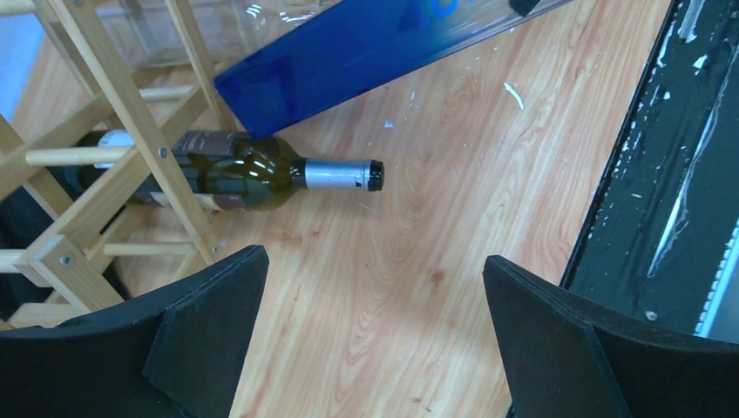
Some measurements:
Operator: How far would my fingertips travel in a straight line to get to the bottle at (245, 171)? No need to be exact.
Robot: 21 cm.
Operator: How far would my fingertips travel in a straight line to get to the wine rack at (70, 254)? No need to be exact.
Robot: 18 cm.
